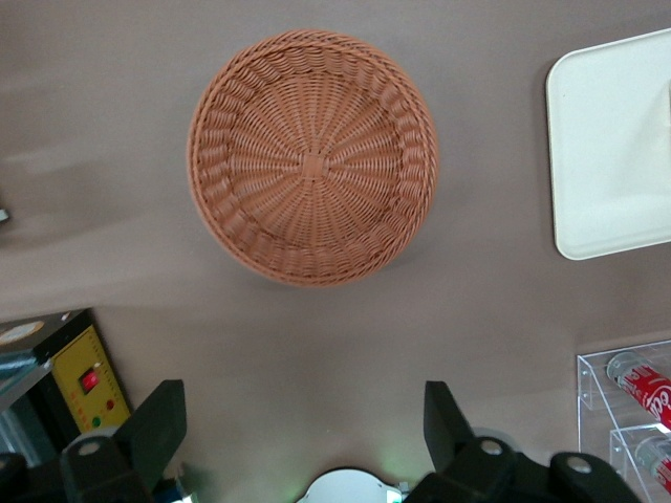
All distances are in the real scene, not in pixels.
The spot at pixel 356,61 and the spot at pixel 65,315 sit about 0.519 m from each other.
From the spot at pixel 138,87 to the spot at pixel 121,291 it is 0.280 m.
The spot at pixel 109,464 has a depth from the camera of 0.098 m.
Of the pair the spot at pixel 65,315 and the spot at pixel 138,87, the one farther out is the spot at pixel 65,315.
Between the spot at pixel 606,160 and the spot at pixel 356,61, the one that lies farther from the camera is the spot at pixel 606,160.
